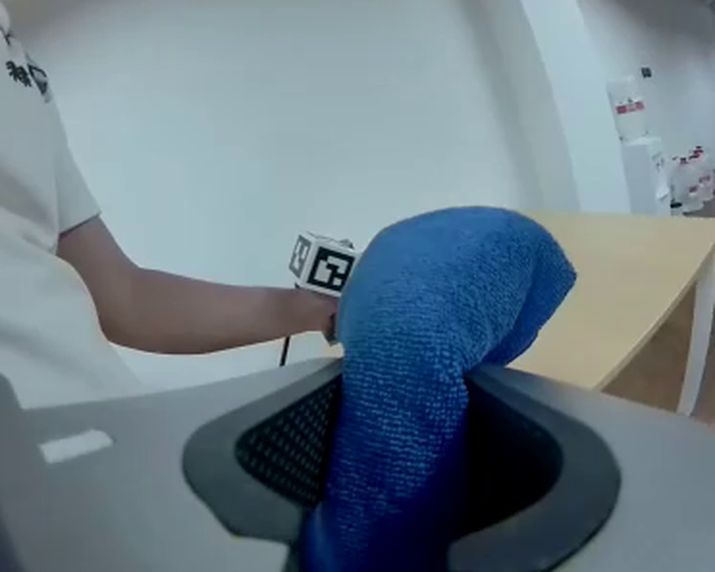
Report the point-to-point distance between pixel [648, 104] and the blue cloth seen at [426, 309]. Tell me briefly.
312.5 centimetres
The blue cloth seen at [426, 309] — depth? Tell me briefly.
Roughly 9.3 centimetres.
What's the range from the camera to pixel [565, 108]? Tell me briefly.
Roughly 99.5 centimetres from the viewpoint.
